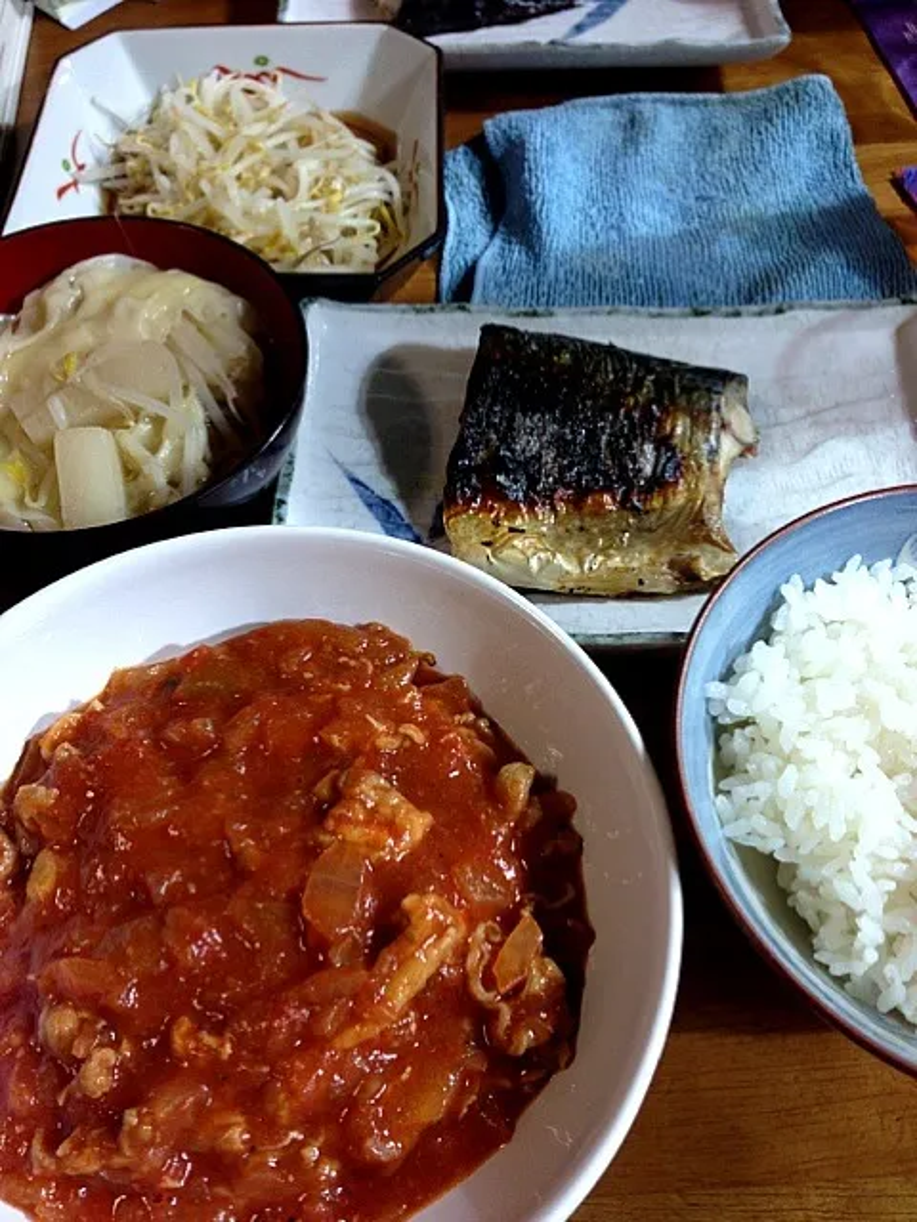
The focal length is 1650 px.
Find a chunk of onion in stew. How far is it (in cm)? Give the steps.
Pixel: (335, 890)
Edges: (325, 936), (344, 842)
Size in pixels = √((344 - 325)² + (936 - 842)²) = 96 px
True size ≈ 2.5 cm
Distance = focal length · true size / size in pixels = 1650 · 2.5 / 96 = 43.0 cm
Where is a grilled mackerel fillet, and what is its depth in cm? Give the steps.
Pixel: (593, 466)
Edges: (455, 447), (723, 485)
Size in pixels = √((723 - 455)² + (485 - 447)²) = 271 px
True size ≈ 9.5 cm
Distance = focal length · true size / size in pixels = 1650 · 9.5 / 271 = 57.8 cm
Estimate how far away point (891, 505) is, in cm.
51.2
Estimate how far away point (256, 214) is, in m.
0.68
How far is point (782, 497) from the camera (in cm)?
60.0
